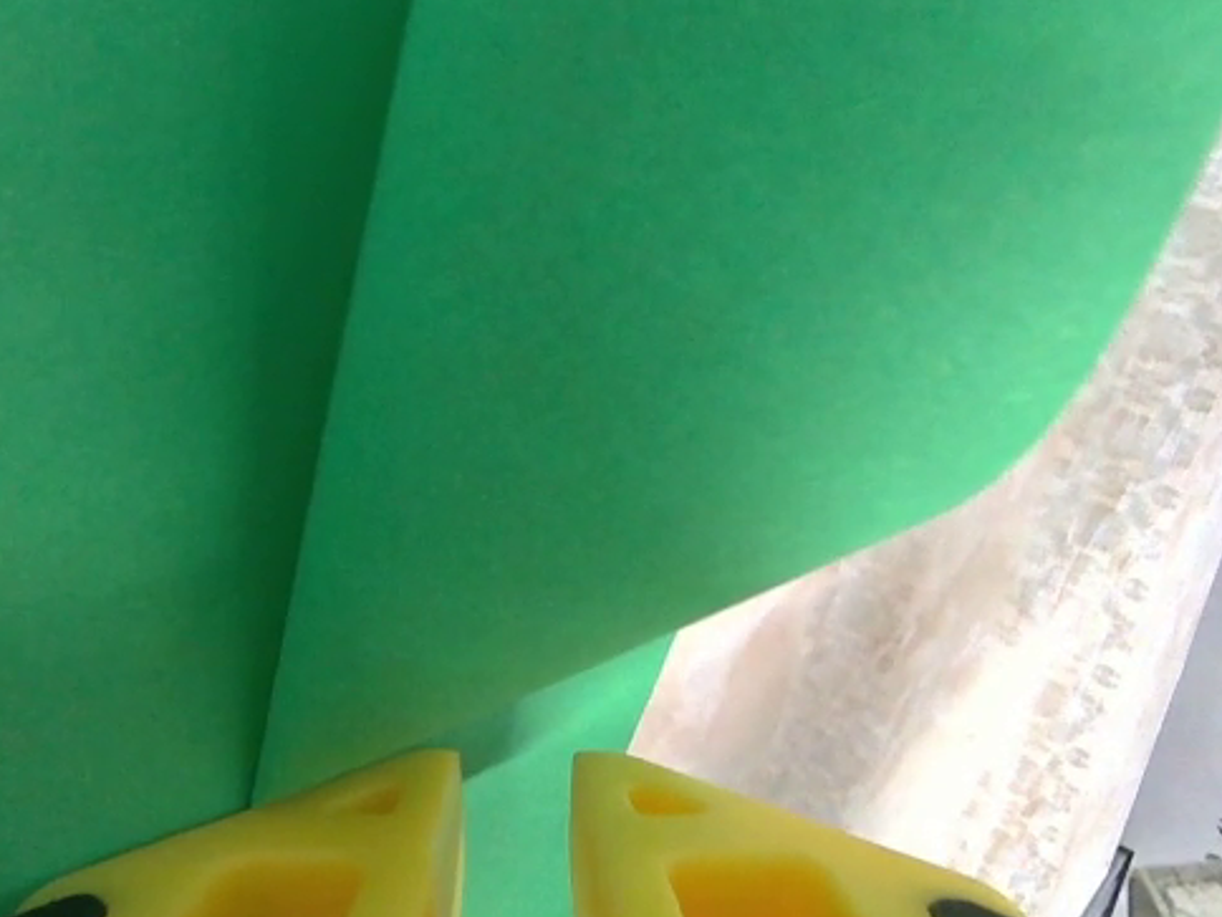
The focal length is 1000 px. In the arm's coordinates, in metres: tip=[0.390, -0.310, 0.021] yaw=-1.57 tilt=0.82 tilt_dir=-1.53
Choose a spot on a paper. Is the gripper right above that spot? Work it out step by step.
Paper: pixel (776, 198)
Going straight down, the gripper lands at: (492, 780)
Offset right in the picture: about 0.012 m
Offset up in the picture: about 0.056 m
Picture right, in the arm's axes = (cos(yaw), sin(yaw)) = (cos(-1.57), sin(-1.57)) = (0.001, -1.000)
Picture up, in the arm's axes = (-sin(yaw), cos(yaw)) = (1.000, 0.001)
Move = offset right * picture right + offset up * picture up = 0.012 * (0.001, -1.000) + 0.056 * (1.000, 0.001) = (0.056, -0.012) m
Target = tip + move = (0.390, -0.310) + (0.056, -0.012) = (0.446, -0.322) m
Distance to move = sqrt(0.056^2 + (-0.012)^2) = 0.057 m
Lined up (within 0.02 m)? 0.057 >= 0.02, so no
